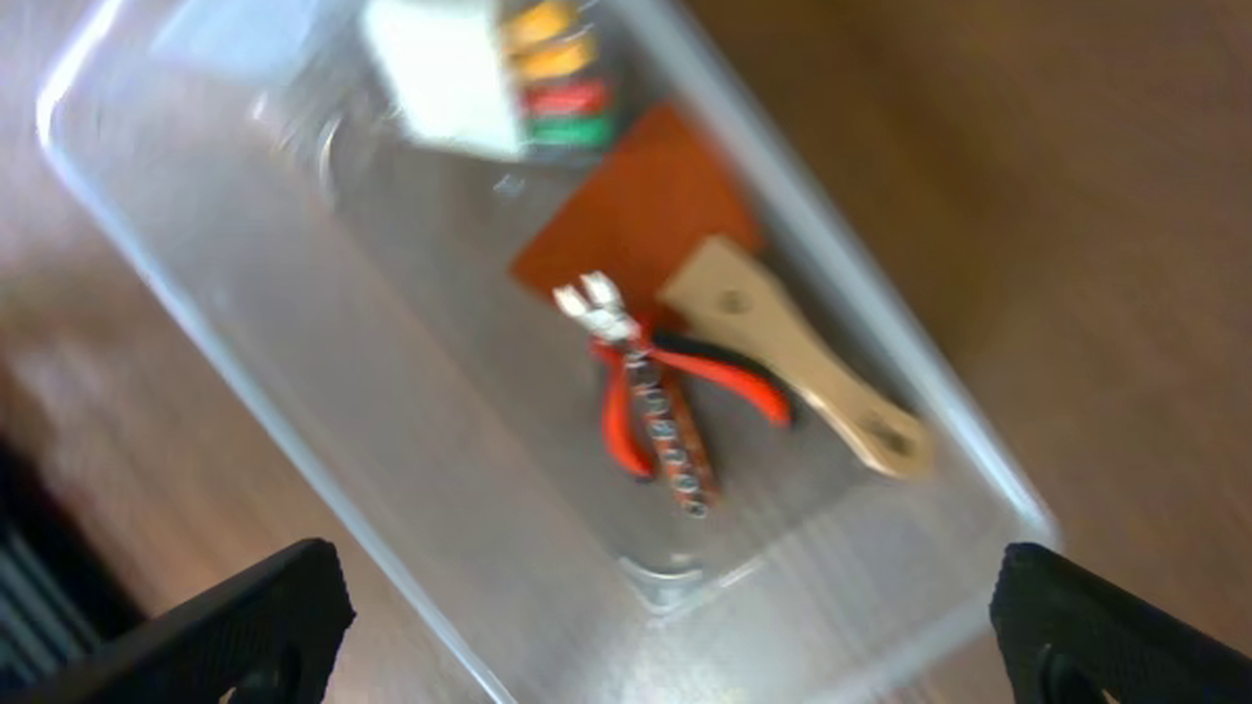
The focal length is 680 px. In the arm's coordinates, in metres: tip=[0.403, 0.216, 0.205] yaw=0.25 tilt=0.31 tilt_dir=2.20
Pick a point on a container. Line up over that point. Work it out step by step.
Container: pixel (322, 241)
Spot straight below the gripper: (718, 354)
Gap right in the image ≈ -0.194 m
Gap up in the image ≈ 0.042 m
Image right, in the arm's axes = (cos(yaw), sin(yaw)) = (cos(0.25), sin(0.25)) = (0.969, 0.247)
Image up, in the arm's axes = (-sin(yaw), cos(yaw)) = (-0.247, 0.969)
Move = gap right × image right + gap up × image up = -0.194 × (0.969, 0.247) + 0.042 × (-0.247, 0.969) = (-0.198, -0.007) m
New position = tip + move = (0.403, 0.216) + (-0.198, -0.007) = (0.205, 0.209) m
Length of the move = √((-0.198)² + (-0.007)²) = 0.198 m
Lined up before moving (within 0.02 m)? 0.198 ≥ 0.02, so no
